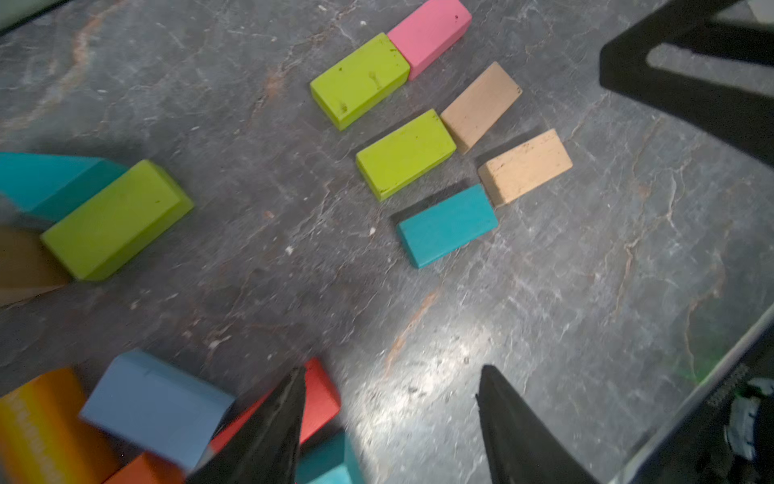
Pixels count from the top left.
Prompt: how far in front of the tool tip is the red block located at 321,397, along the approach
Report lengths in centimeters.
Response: It's 3.0 centimeters.

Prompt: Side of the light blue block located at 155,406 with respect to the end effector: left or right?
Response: The answer is left.

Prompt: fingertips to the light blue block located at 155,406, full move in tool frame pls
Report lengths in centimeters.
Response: You'd move 11.6 centimeters to the left, 4.3 centimeters down and 2.1 centimeters forward.

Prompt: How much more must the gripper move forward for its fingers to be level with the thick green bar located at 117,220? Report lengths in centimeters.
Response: Something like 6.6 centimeters.

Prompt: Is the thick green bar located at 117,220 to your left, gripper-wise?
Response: Yes.

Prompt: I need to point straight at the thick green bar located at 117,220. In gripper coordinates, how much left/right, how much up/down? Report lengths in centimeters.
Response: Aligning the claw with the thick green bar located at 117,220 in the gripper frame takes 14.2 centimeters to the left and 3.1 centimeters up.

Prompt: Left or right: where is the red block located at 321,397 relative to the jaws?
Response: For the red block located at 321,397, it's left.

